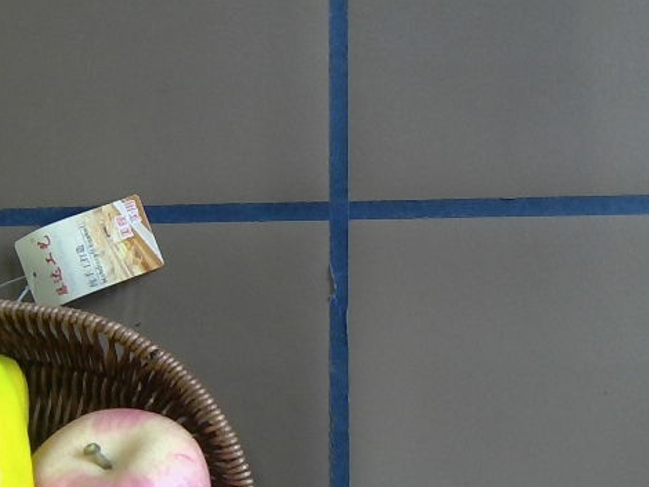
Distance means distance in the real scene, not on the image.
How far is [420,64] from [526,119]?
63mm

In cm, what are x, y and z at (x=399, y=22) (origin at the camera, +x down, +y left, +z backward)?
(-11.8, -4.0, -34.4)

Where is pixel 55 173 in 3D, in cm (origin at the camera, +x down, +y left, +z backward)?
(-3.9, 14.9, -36.2)

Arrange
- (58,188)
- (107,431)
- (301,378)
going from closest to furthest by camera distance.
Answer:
(107,431) < (301,378) < (58,188)

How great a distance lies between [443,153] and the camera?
33.6cm

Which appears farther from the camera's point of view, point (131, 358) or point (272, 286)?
point (272, 286)

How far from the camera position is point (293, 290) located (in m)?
0.34

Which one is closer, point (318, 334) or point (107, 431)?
point (107, 431)

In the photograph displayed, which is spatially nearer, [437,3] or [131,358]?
[131,358]

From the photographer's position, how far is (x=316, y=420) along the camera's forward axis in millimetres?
335

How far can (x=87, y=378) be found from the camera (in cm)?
34.0

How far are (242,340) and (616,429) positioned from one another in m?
0.20

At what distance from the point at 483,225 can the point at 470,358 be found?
70 mm

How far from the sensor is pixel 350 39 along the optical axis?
0.35 metres

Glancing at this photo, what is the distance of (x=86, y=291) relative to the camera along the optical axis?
0.34 m

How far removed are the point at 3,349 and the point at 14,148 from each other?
11.2cm

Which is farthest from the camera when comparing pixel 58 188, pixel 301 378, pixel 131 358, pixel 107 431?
pixel 58 188

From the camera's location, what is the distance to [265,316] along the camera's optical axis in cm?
34.2

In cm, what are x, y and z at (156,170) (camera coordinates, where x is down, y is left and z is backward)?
(-4.0, 9.2, -35.5)

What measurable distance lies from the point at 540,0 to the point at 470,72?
0.05 metres

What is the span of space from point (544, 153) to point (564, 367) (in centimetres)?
11.1

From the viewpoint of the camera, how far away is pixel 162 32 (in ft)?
1.18

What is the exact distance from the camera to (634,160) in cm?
32.4
